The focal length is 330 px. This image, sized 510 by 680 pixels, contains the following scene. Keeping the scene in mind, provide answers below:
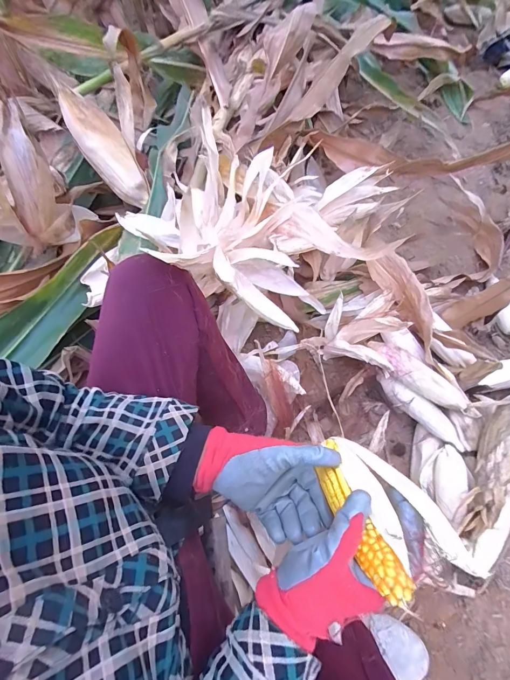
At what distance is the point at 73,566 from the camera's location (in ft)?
0.76

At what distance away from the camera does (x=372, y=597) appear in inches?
10.57

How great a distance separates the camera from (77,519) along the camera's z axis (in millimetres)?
248

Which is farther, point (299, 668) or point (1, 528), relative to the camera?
point (299, 668)

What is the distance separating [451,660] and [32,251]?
1092 millimetres

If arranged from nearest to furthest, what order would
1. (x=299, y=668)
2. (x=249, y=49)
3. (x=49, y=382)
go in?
(x=299, y=668) → (x=49, y=382) → (x=249, y=49)

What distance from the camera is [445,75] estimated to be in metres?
1.25

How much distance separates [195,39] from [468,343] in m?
1.11

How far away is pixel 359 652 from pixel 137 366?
491mm

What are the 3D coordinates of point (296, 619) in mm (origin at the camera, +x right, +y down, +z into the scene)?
(33, 223, 264)

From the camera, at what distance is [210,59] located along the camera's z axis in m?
1.00

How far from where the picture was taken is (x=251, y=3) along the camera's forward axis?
1.08 meters

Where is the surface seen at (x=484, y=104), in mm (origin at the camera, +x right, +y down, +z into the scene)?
(937, -959, 1352)

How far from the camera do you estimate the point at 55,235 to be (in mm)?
602

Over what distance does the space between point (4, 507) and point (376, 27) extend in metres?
1.04

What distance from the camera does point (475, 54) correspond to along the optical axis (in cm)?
153.5

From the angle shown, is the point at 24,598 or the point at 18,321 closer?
the point at 24,598

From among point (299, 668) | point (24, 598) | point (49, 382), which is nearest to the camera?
point (24, 598)

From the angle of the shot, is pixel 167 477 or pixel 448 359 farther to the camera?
pixel 448 359

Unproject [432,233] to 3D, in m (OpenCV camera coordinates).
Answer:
(0.546, -0.329, 1.019)

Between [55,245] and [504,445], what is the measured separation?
96.1 centimetres

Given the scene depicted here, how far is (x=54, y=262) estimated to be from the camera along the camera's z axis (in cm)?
63.2

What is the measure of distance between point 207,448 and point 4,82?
1330 millimetres
